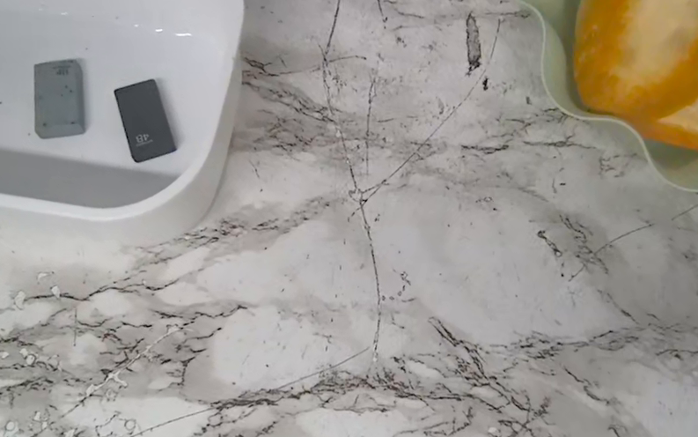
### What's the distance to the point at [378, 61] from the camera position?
roughly 40.6cm

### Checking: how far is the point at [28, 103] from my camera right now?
roughly 39.0cm

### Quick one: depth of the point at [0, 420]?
roughly 31.5cm

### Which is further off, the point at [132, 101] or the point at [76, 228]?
the point at [132, 101]

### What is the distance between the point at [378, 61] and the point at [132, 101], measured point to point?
roughly 15.7cm

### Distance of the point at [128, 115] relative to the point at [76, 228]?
roughly 8.5cm

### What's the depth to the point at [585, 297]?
roughly 34.1cm

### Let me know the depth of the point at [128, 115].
roughly 37.4cm

